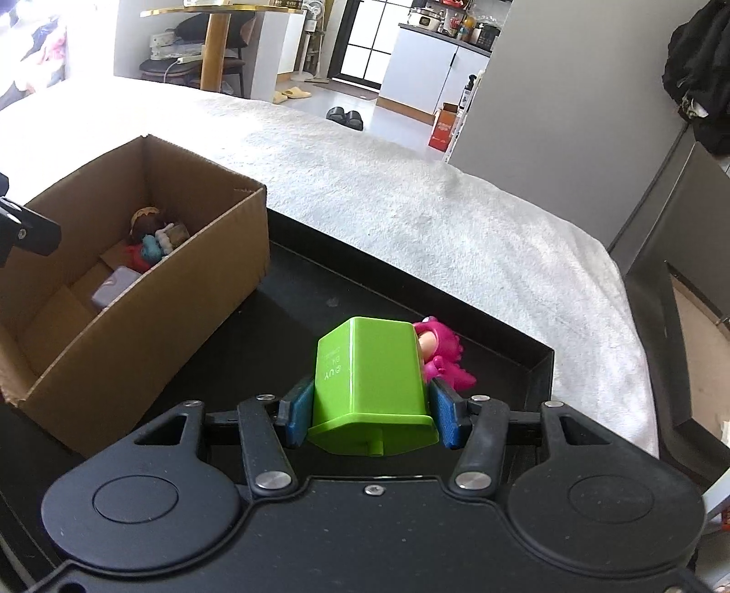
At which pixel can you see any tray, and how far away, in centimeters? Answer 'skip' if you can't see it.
column 539, row 365, 27.5 centimeters
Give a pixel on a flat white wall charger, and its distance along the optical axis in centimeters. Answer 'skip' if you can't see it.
skip
